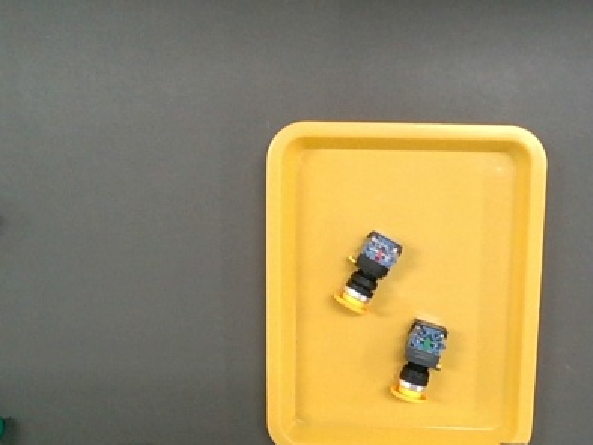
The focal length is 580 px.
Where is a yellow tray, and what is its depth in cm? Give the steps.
Position in the image: (456, 191)
Endpoints: (266, 288), (538, 295)
Span in the image = √((538 − 266)² + (295 − 288)²) = 272 px
Real span ≈ 26.6 cm
Depth = focal length × real span ÷ span in the image = 580 × 26.6 ÷ 272 = 56.7 cm
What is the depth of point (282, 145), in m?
0.557
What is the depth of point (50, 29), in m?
0.582
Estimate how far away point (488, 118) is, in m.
0.571
